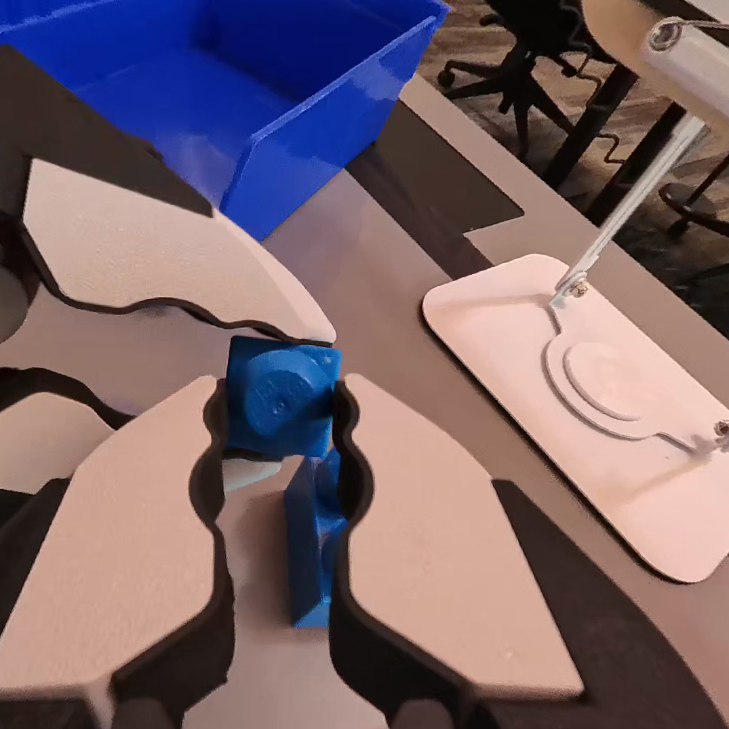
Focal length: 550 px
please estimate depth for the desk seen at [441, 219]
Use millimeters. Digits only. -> 457
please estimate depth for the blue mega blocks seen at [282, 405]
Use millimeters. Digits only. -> 133
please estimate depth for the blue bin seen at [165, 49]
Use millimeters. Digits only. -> 469
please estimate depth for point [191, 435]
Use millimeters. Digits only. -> 100
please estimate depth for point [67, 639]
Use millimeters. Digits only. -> 59
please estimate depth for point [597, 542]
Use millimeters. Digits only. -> 306
